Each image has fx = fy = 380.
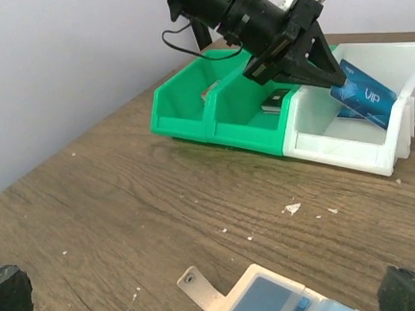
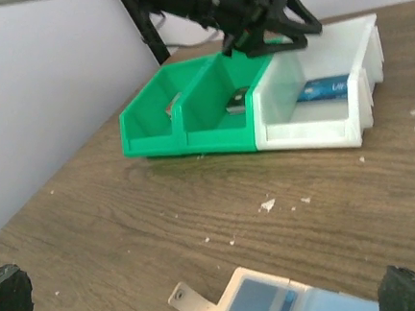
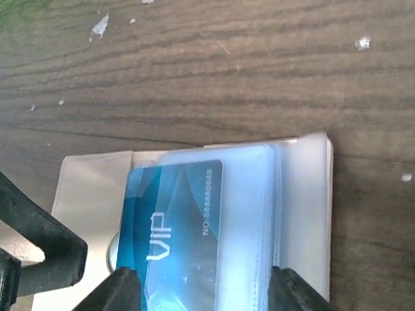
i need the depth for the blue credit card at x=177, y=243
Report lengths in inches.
6.2 inches
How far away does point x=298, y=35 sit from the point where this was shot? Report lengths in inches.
6.7 inches
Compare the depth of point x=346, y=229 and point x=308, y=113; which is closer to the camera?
point x=346, y=229
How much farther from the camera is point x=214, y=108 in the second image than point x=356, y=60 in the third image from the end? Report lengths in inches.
3.2 inches
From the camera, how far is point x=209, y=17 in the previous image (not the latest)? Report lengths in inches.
16.1 inches
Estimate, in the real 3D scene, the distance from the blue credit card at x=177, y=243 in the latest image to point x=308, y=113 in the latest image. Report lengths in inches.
3.0 inches
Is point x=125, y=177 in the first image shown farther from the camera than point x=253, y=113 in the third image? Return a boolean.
true
